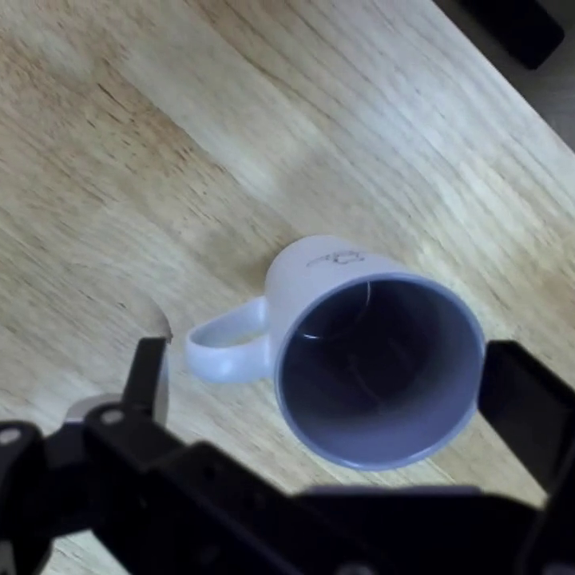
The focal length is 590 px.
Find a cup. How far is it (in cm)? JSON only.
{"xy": [362, 338], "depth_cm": 33.4}
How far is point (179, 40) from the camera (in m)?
0.315
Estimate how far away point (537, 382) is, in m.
0.134
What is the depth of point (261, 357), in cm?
25.2
